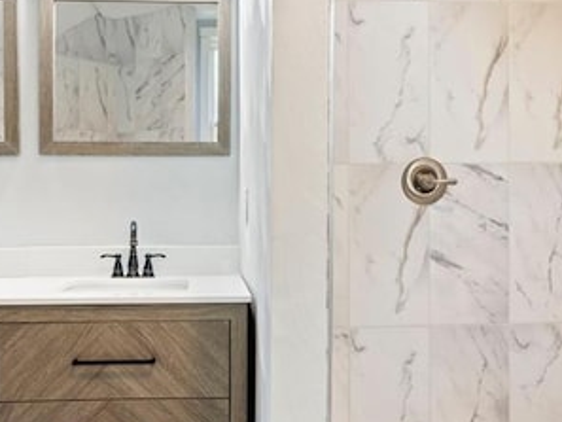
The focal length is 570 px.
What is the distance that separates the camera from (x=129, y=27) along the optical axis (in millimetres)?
2068

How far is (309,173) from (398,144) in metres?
0.91

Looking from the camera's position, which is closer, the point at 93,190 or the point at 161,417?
the point at 161,417

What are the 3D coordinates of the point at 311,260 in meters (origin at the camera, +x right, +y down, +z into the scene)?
(0.06, 0.11, 1.26)

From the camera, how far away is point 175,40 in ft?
6.90

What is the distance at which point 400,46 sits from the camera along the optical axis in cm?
207

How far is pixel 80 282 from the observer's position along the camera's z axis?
189 centimetres

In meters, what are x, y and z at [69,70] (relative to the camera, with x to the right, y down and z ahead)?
(-0.80, -0.52, 2.05)

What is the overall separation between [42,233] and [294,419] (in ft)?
4.14

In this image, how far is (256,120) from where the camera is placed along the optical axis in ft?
5.20

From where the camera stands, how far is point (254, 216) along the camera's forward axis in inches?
64.9

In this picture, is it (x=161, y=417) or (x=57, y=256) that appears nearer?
(x=161, y=417)

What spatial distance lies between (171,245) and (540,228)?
1.35m

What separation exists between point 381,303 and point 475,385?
0.46m

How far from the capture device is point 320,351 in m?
1.27

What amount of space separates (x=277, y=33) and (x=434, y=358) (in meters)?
1.38

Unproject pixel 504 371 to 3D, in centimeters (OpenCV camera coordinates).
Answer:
(80, 58, 214)

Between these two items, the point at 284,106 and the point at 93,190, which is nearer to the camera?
the point at 284,106

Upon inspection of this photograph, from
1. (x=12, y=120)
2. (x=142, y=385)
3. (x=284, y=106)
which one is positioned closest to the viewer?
(x=284, y=106)

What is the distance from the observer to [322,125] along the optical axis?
125cm

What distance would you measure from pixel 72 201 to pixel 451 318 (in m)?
1.45

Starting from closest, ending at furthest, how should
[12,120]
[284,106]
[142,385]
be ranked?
[284,106] → [142,385] → [12,120]

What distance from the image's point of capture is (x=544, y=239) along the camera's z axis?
2.15m
